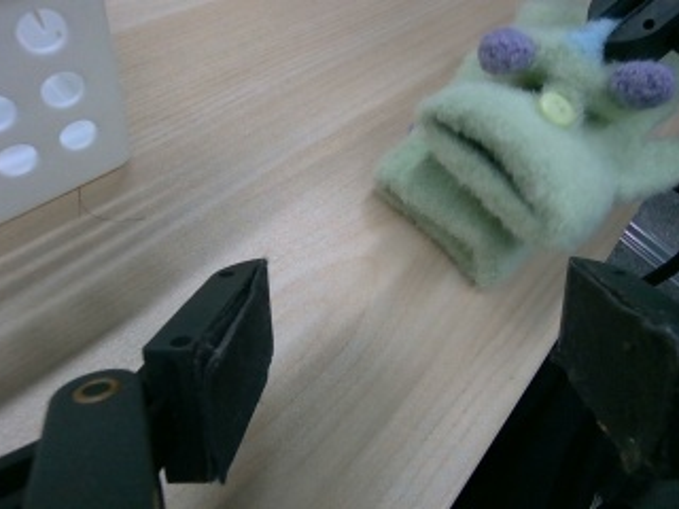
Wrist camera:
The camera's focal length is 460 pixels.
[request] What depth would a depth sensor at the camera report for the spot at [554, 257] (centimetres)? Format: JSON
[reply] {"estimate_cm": 16.8}
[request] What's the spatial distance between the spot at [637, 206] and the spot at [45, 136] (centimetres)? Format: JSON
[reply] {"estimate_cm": 21.8}
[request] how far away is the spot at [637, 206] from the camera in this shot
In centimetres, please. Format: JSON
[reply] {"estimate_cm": 19.4}
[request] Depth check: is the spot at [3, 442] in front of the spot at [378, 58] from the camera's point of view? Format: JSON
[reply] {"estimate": true}
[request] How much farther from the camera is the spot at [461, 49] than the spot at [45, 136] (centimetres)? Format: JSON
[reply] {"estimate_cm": 10.7}
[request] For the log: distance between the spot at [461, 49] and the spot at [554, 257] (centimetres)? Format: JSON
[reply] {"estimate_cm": 11.9}
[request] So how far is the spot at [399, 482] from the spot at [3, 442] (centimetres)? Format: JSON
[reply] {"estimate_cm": 9.0}
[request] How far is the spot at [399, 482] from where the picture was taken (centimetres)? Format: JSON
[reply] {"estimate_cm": 11.7}
